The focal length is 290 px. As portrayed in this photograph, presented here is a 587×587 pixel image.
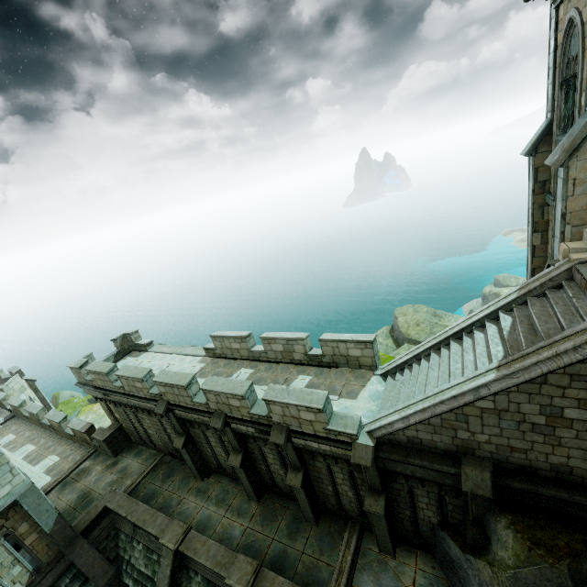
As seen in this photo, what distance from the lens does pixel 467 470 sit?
7.16 m

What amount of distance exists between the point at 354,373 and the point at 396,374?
5.93 feet

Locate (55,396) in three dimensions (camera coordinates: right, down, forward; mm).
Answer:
(-35352, 15326, 43594)

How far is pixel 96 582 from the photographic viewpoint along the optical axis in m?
12.2

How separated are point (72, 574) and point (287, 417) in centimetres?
1238

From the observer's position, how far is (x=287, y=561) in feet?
34.6

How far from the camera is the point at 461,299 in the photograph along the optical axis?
64750mm

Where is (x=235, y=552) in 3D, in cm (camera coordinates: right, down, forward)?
(-212, 941, 1066)

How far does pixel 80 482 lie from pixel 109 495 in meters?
3.68

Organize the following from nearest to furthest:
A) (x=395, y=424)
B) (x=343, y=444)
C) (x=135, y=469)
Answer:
(x=395, y=424) < (x=343, y=444) < (x=135, y=469)

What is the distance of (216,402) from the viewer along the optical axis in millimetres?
11312

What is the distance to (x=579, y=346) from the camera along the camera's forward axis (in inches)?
211

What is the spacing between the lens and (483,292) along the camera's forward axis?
47500mm

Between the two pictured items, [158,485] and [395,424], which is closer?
[395,424]

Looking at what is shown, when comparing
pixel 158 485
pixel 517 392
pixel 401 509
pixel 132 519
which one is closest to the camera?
pixel 517 392

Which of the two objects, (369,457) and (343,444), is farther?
(343,444)

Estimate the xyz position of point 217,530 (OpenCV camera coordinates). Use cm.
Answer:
(-315, 986, 1220)

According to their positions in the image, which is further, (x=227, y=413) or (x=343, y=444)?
(x=227, y=413)

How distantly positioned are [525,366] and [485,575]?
5.50m

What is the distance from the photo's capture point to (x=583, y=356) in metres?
5.30

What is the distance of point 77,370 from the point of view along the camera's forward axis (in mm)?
16688

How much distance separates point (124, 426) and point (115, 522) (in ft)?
17.1

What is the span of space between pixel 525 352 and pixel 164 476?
17.1 m
